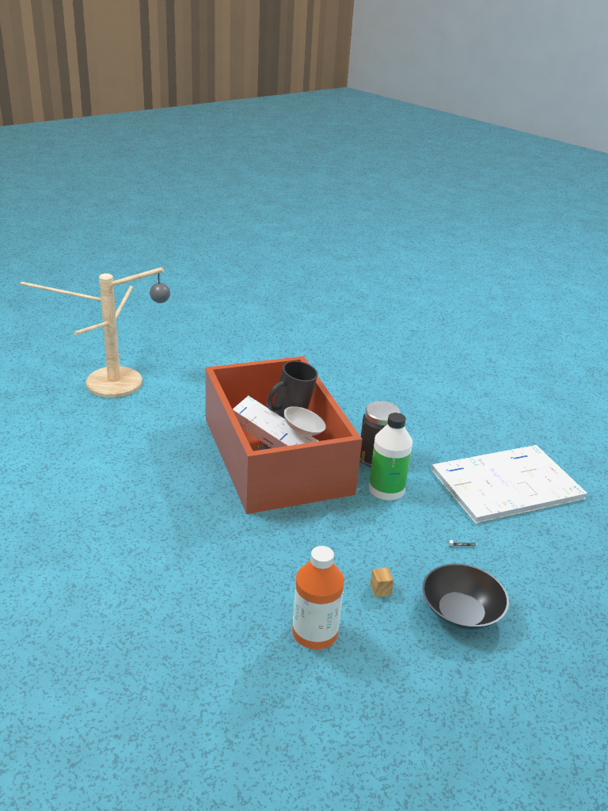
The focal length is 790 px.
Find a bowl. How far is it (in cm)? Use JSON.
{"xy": [465, 595], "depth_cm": 119.3}
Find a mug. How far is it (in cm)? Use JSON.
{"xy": [293, 387], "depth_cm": 141.0}
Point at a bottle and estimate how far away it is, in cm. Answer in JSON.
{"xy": [317, 600], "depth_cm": 104.5}
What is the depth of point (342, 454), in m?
1.332
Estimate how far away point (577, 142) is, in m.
3.777
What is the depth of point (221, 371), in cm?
150.7
